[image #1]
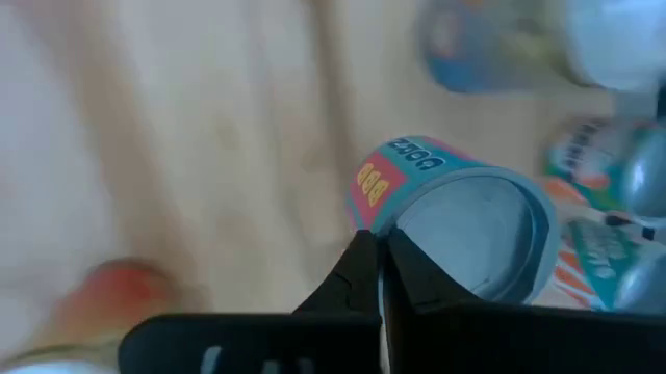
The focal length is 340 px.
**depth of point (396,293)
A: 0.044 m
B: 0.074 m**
B: 0.074 m

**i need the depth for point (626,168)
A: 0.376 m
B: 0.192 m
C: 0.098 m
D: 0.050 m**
B: 0.192 m

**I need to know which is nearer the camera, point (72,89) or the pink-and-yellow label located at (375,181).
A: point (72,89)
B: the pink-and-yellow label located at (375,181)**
B: the pink-and-yellow label located at (375,181)

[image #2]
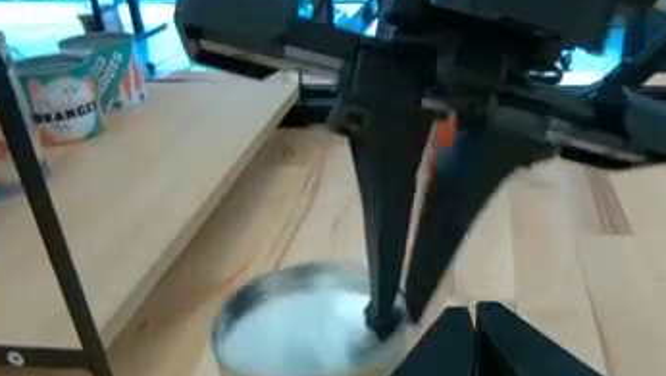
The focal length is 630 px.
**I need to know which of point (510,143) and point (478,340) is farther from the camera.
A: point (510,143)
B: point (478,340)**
A: point (510,143)

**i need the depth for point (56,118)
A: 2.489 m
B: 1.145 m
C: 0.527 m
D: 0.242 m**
C: 0.527 m

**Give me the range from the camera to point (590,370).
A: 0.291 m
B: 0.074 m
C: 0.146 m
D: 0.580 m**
B: 0.074 m

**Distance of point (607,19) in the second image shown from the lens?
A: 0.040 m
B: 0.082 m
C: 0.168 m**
C: 0.168 m

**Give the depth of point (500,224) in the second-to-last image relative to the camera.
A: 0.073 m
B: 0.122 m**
B: 0.122 m

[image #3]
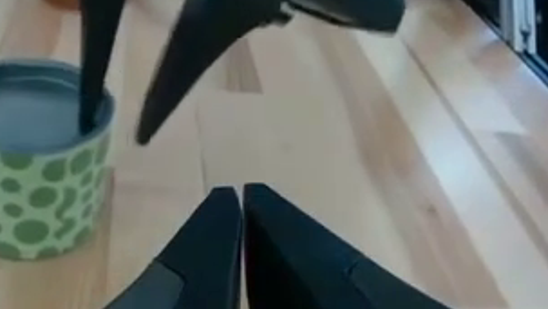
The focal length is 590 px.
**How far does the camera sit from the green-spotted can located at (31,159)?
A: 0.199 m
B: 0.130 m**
A: 0.199 m

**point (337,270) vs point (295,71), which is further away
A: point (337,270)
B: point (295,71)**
B: point (295,71)

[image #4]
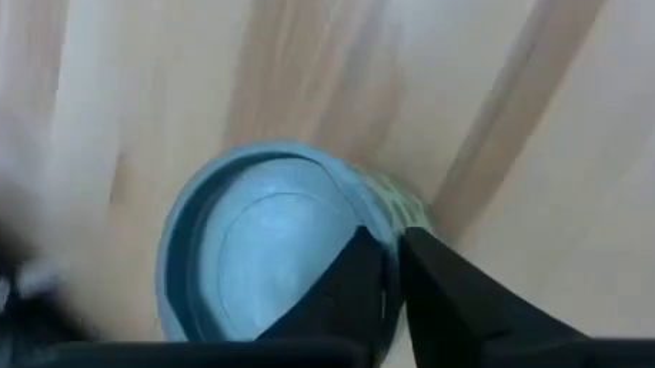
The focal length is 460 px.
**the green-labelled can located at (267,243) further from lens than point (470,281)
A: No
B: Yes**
B: Yes

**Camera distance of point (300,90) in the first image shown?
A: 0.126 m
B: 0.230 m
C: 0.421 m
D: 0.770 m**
B: 0.230 m

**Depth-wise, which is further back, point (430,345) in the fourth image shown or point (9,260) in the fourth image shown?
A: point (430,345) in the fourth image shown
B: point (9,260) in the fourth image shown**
B: point (9,260) in the fourth image shown

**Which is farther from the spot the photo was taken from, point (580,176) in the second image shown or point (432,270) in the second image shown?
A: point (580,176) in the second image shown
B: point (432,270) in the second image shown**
A: point (580,176) in the second image shown

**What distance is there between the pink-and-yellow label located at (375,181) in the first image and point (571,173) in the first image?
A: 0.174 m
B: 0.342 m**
A: 0.174 m

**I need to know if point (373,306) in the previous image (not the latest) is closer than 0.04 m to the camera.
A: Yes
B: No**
B: No

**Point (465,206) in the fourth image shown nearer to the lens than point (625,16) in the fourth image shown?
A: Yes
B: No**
B: No

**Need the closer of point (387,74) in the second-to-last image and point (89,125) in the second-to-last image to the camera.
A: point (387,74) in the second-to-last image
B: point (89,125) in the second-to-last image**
B: point (89,125) in the second-to-last image

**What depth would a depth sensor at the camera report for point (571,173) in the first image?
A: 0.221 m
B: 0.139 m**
A: 0.221 m

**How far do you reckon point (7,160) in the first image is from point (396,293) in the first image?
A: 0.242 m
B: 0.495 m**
A: 0.242 m

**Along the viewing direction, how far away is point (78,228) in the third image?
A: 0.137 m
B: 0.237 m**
B: 0.237 m

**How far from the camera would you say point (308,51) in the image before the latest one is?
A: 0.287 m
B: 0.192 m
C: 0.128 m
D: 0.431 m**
D: 0.431 m

